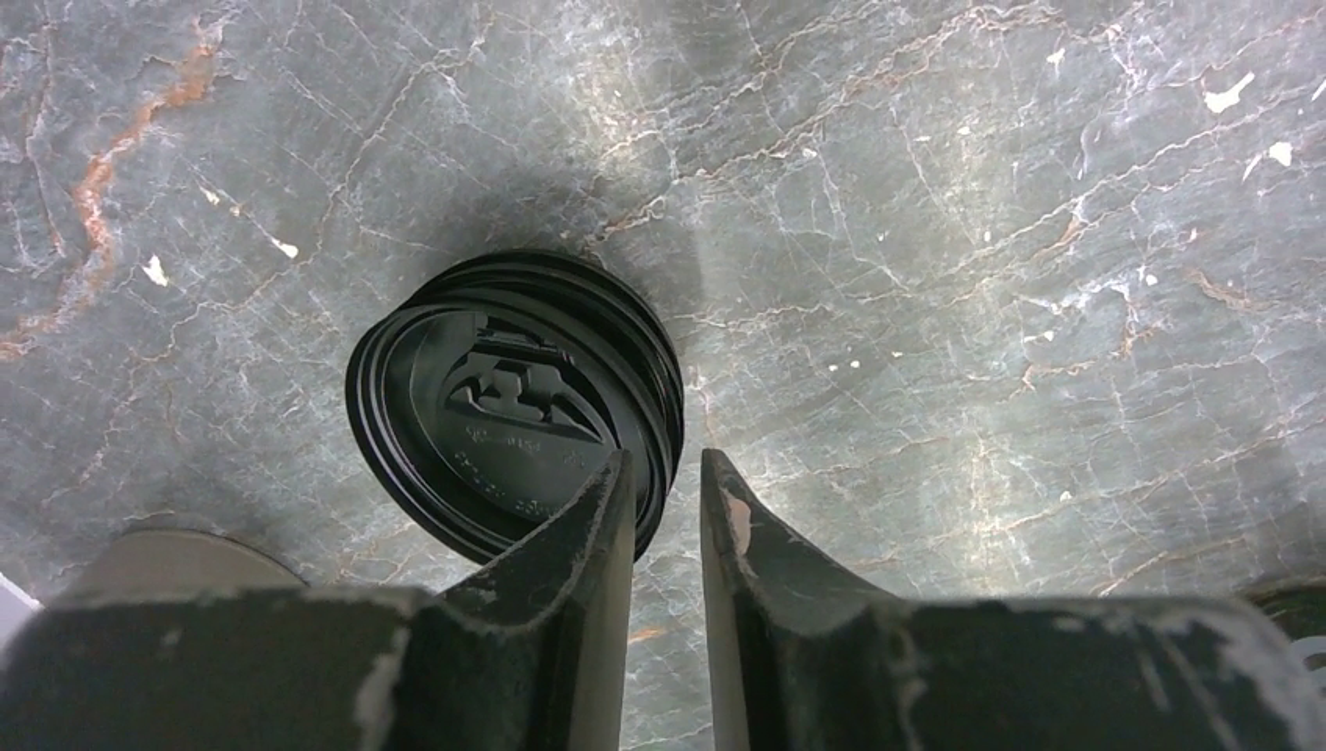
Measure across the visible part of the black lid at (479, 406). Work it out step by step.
Physical size ≈ 9.6 cm
Endpoints: (349, 412), (680, 399)
Size in pixels = √((680 − 349)² + (412 − 399)²) = 331 px
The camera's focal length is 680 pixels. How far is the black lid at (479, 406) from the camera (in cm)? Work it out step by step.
Distance = focal length × physical size / size in pixels = 680 × 9.6 / 331 = 19.7 cm
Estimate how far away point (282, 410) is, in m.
0.25
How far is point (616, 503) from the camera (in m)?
0.11
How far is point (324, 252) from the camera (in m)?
0.21
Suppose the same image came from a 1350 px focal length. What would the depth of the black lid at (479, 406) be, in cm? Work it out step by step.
Distance = focal length × physical size / size in pixels = 1350 × 9.6 / 331 = 39.2 cm
